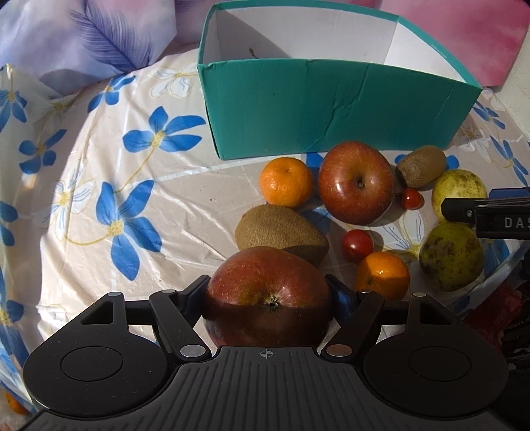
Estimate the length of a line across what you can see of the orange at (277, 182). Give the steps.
True size ~ 4.3 cm
Opposite edges: (259, 182), (312, 182)
Apparent size = 312 - 259 = 53 px
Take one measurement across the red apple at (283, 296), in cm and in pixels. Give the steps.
True size ~ 6.0 cm
Opposite edges: (204, 296), (330, 296)
Apparent size = 330 - 204 = 126 px
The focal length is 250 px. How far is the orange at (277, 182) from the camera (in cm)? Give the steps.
Depth = focal length * true size / apparent size = 250 * 4.3 / 53 = 20.3 cm
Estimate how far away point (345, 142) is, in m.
0.18
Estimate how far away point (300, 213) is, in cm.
21.4
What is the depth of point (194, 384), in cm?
4.7
